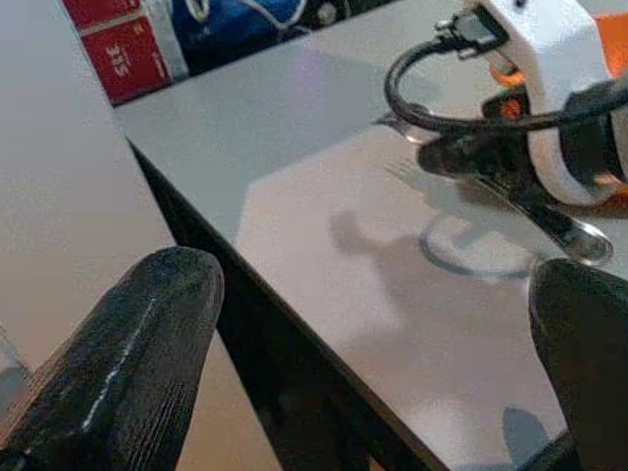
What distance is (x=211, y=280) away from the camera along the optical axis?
3.67 inches

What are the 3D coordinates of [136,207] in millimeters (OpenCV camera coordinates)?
(-85, -13, 262)

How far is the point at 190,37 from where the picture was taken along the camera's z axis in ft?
2.706

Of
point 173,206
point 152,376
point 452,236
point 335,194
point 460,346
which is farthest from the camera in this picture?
point 173,206

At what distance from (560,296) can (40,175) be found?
0.715 feet

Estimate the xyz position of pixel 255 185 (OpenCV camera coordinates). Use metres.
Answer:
(-0.049, -0.042, 0.458)

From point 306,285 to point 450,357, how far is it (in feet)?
0.343

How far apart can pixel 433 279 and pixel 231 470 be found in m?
0.204

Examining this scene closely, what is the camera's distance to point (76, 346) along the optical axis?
0.221ft

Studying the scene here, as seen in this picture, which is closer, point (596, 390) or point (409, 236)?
point (596, 390)

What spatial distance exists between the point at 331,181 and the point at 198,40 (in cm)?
51.2

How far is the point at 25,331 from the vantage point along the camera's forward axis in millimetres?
260

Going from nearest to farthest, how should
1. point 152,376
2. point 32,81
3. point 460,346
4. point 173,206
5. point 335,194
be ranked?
point 152,376 → point 32,81 → point 460,346 → point 335,194 → point 173,206

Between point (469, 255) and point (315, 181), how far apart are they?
6.38 inches

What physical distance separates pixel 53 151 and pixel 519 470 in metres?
0.233

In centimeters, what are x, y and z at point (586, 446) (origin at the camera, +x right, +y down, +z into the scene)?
(4.2, 3.3, 8.2)

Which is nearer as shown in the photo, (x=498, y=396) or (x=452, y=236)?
(x=498, y=396)

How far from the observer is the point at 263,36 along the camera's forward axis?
89.6cm

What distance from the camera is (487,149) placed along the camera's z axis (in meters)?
0.277

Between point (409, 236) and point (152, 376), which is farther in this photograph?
point (409, 236)

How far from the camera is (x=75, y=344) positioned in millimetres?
68

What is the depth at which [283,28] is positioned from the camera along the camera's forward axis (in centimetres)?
90.8

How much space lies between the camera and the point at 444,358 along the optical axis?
0.865 ft
